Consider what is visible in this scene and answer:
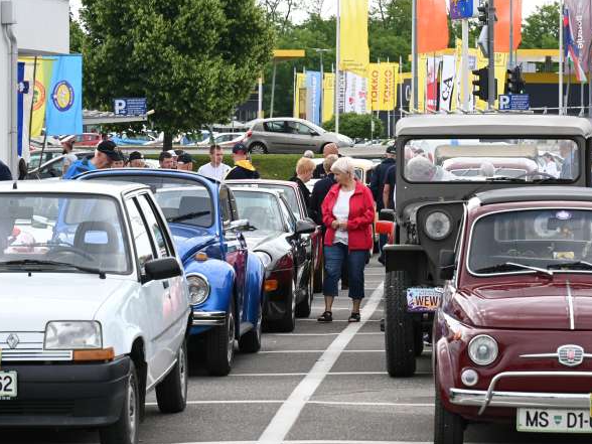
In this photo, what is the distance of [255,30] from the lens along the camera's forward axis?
51014 mm

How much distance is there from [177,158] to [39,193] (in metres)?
13.9

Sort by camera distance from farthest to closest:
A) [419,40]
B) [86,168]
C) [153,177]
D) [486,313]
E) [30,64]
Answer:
[419,40]
[30,64]
[86,168]
[153,177]
[486,313]

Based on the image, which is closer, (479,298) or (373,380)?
(479,298)

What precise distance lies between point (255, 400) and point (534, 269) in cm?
257

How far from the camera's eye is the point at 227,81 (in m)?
50.0

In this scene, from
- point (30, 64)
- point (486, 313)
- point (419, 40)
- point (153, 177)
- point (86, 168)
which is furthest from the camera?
point (419, 40)

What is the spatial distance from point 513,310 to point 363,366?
4534 millimetres

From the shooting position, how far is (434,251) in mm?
12287

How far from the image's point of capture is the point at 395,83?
77.2 metres

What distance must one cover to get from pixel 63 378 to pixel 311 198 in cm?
1231

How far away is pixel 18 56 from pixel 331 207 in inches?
575

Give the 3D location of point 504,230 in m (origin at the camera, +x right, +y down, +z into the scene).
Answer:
(1.28, 0.05, 9.70)

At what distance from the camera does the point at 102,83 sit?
1971 inches

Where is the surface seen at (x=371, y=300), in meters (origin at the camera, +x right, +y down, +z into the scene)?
(0.95, 0.99, 20.06)

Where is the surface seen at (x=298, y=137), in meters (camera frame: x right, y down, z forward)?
(0.10, -3.37, 63.11)

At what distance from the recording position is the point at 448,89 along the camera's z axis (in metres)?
57.2

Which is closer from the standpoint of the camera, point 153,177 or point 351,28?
point 153,177

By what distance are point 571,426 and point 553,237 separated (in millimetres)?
1715

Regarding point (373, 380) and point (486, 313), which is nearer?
point (486, 313)

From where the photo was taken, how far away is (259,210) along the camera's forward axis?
17610mm

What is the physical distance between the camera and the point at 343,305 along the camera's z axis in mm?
19612

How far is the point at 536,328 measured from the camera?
27.8 ft
